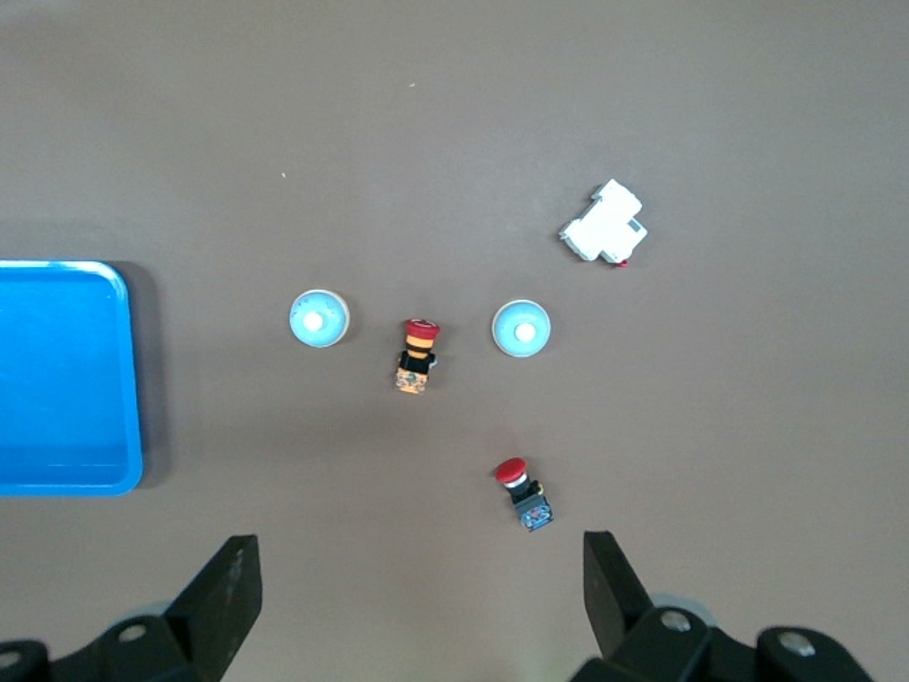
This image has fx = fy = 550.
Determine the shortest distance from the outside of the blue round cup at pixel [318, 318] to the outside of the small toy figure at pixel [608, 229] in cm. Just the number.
23.7

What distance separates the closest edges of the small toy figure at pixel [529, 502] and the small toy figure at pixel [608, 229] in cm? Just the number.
23.4

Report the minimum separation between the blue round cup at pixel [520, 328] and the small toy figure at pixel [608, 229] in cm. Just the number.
6.8

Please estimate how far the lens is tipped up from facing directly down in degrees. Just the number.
9

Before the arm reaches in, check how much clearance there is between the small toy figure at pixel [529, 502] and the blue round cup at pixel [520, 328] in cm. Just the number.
12.3

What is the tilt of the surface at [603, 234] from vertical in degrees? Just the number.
89

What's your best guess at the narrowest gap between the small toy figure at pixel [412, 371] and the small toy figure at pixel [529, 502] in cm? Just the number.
12.8

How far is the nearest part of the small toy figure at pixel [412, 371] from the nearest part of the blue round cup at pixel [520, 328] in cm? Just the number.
5.9

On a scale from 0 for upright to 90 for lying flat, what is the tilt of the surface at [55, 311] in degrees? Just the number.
89

